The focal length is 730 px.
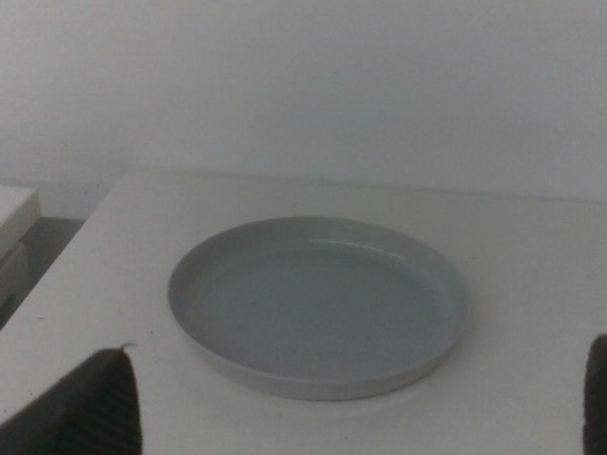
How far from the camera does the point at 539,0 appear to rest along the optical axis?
1.813ft

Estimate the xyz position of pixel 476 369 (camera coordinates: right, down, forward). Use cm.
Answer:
(9.8, 8.0, 41.3)

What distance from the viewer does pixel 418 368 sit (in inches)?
15.37

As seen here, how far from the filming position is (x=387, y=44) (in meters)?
0.579

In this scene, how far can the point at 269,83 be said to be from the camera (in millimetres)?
603

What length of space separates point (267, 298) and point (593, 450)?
1.182ft

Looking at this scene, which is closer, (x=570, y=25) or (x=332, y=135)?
(x=570, y=25)

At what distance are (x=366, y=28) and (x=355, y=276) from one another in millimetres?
206

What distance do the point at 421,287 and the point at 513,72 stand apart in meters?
0.210

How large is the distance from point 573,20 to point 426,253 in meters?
0.224

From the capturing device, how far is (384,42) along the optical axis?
1.898 ft

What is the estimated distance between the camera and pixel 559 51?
1.867 feet

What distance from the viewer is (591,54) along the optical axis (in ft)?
1.864

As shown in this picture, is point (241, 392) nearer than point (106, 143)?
Yes

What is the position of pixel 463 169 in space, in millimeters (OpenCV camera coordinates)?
(138, -50, 624)

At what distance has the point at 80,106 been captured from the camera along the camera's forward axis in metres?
0.628

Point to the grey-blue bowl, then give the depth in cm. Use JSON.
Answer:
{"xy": [316, 305], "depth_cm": 46.3}

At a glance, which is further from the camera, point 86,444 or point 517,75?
point 517,75
